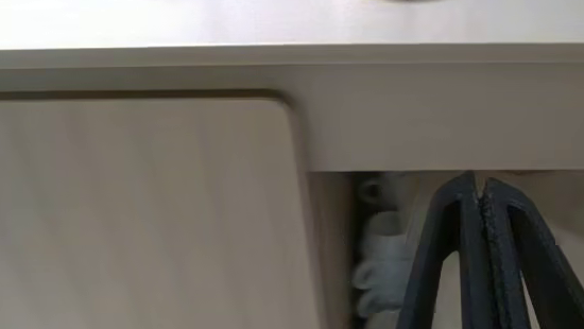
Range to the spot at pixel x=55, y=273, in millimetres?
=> 618 mm
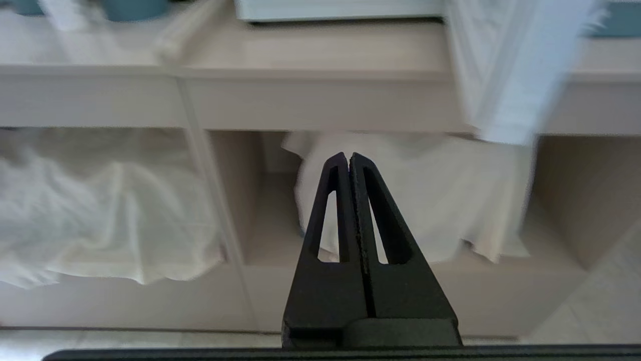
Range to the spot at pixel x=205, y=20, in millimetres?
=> 514 mm
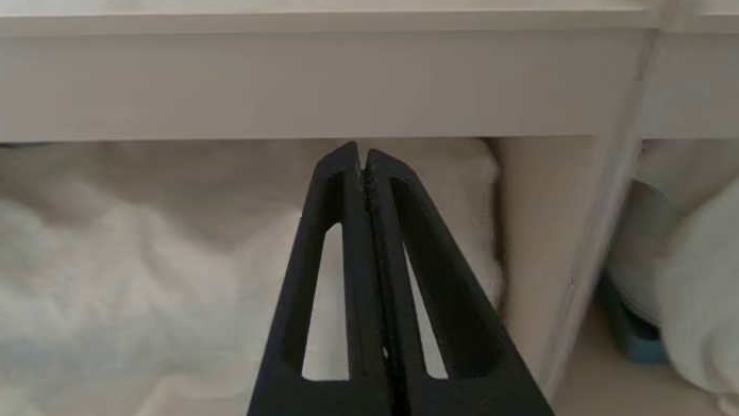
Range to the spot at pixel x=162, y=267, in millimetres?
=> 730 mm
